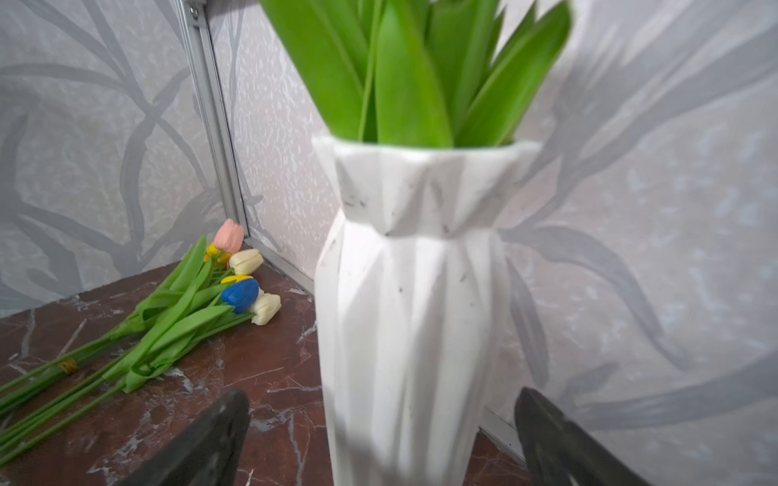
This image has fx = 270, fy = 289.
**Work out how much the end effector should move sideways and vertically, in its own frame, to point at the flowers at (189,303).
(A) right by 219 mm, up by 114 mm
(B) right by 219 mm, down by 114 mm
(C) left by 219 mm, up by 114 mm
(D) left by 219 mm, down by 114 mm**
D

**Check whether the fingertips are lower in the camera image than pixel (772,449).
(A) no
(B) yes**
A

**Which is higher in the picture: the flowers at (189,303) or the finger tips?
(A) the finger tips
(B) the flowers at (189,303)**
B

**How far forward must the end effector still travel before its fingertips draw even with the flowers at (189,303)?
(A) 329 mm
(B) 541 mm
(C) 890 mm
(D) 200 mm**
D

